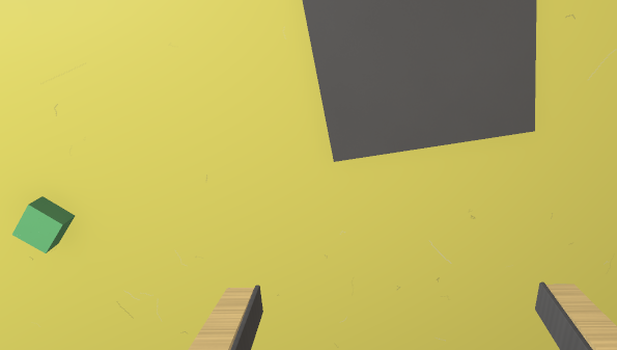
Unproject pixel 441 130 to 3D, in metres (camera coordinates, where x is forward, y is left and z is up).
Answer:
(0.197, -0.069, 0.023)

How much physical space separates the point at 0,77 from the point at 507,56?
24.9 centimetres

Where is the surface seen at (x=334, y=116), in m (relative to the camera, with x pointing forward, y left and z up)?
(0.201, -0.014, 0.029)

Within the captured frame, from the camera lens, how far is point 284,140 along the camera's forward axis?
0.212 metres

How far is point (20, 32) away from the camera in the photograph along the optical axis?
207mm

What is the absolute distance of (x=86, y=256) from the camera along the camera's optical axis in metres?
0.254

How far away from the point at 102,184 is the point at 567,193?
0.257m

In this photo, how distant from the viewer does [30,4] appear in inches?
7.92

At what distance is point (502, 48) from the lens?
0.179 metres

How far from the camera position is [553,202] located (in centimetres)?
20.7

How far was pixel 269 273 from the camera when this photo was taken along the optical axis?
0.805ft

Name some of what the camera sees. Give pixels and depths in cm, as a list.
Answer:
- tile (420, 35): 18.1 cm
- block (43, 224): 23.5 cm

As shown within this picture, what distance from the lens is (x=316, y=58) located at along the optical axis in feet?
0.628

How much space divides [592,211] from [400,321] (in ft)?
0.430

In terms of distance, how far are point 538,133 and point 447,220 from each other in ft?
0.219
